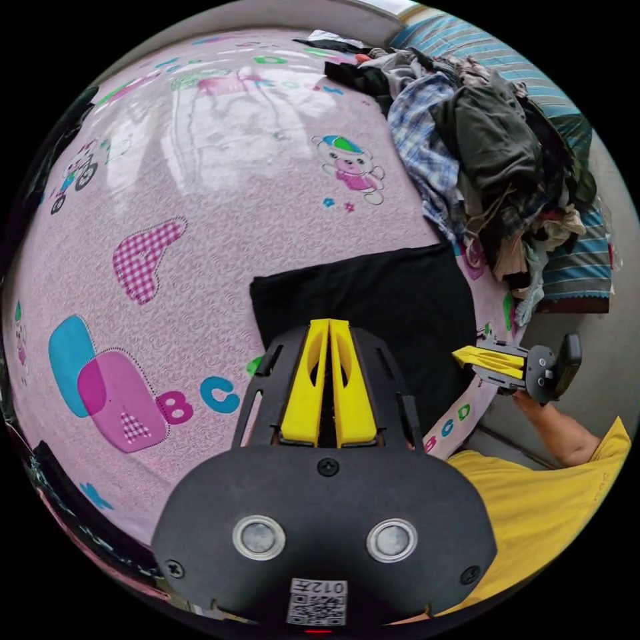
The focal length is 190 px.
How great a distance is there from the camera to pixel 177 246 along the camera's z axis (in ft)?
0.628

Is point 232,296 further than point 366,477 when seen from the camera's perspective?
Yes

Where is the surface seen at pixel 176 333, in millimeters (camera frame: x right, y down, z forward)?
(-189, 10, 201)

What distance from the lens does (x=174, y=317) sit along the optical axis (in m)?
0.199

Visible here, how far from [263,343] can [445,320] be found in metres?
0.332

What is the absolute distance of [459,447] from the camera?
18.59 inches

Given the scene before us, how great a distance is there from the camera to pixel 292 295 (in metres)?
0.218

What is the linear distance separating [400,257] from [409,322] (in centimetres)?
10.9

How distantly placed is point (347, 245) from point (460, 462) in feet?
2.339

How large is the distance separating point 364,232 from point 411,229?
0.131 metres

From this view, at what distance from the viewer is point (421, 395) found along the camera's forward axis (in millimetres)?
322

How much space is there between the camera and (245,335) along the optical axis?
222mm

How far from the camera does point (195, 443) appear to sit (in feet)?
0.701

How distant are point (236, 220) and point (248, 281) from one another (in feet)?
0.293

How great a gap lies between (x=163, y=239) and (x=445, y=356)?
20.41 inches

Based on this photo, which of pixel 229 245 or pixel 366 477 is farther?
pixel 229 245

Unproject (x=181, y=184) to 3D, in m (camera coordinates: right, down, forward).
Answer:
(-0.206, -0.206, 0.181)

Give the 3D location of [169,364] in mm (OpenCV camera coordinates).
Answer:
(-205, 52, 200)

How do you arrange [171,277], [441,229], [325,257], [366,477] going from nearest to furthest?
[366,477] → [171,277] → [325,257] → [441,229]

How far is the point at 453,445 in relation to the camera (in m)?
0.434

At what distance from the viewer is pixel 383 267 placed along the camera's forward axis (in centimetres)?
26.8

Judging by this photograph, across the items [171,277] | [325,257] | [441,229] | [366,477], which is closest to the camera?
[366,477]

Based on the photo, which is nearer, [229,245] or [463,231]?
[229,245]
